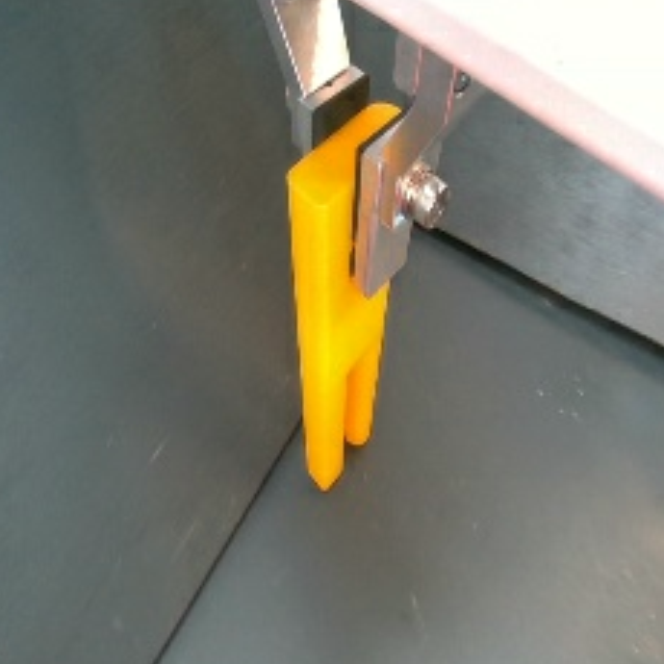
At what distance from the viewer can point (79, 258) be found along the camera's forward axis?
0.188 m

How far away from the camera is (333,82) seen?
0.429 ft

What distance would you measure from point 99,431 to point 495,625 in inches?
7.55

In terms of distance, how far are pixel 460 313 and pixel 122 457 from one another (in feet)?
0.687

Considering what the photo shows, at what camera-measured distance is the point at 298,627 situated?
0.213 meters

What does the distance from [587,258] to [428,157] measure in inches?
8.54

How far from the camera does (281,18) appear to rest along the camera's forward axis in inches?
4.47

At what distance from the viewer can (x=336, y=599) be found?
0.219 meters

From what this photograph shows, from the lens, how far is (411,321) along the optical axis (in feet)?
0.968

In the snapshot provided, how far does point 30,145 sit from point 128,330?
6.7 centimetres

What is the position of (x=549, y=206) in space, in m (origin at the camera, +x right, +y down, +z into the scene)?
(0.139, -0.060, 0.290)

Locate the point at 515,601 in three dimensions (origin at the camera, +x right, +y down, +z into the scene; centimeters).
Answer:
(8.8, 9.8, 21.7)

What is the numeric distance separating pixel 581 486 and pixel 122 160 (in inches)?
10.29

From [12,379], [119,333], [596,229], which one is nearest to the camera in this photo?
[12,379]

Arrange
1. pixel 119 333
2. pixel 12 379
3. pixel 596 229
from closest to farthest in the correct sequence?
pixel 12 379 < pixel 119 333 < pixel 596 229

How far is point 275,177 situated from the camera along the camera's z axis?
252 millimetres

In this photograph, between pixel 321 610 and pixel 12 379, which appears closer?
pixel 12 379

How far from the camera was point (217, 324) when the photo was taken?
0.743ft

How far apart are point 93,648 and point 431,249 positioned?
10.33 inches

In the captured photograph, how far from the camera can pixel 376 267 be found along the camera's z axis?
13.7cm

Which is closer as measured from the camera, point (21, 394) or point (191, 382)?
point (21, 394)

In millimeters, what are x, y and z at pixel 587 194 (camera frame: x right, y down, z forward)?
(158, -64, 281)

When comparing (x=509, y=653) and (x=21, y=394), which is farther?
(x=509, y=653)
